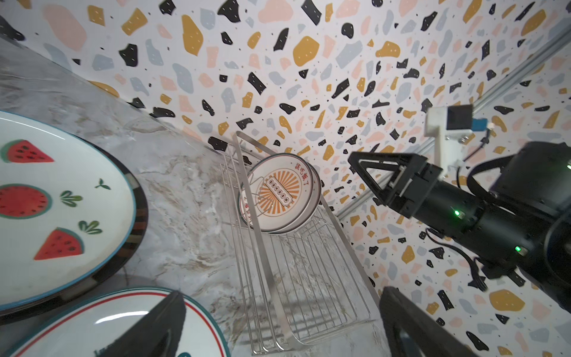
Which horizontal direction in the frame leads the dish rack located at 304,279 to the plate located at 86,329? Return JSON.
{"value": "left"}
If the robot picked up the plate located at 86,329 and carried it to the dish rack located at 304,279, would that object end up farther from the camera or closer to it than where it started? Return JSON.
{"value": "farther"}
